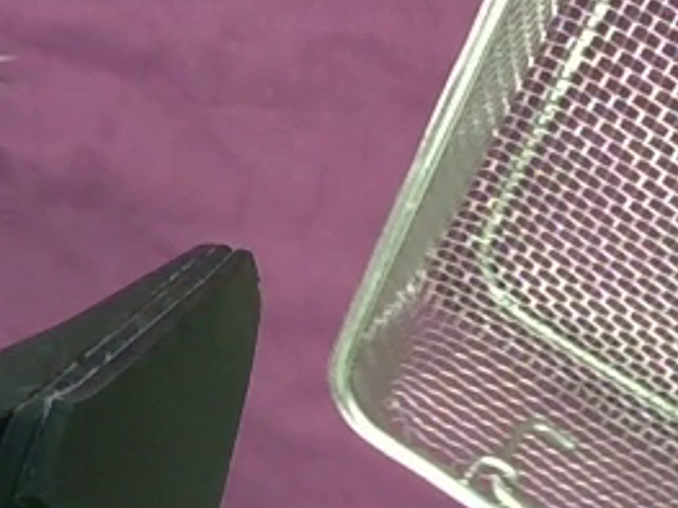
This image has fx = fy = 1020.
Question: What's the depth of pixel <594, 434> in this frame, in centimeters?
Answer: Looks like 36.9 cm.

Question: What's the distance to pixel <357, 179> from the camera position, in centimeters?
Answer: Depth: 38.8 cm.

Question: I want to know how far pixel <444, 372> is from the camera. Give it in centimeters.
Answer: 37.5 cm, roughly.

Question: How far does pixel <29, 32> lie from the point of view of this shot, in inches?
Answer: 17.1 in from the camera.

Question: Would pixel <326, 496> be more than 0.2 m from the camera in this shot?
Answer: Yes

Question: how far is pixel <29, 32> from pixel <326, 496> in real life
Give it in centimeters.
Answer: It comes to 24.9 cm.

